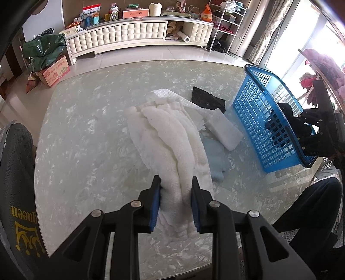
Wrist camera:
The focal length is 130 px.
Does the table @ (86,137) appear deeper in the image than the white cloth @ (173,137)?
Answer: Yes
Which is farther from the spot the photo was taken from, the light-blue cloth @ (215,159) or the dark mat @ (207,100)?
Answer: dark mat
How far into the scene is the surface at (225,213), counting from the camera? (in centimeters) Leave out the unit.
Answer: 6.3
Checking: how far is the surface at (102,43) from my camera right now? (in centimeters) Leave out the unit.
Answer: 92.7
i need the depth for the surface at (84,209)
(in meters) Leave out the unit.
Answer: 0.175
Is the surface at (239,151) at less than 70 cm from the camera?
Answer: Yes
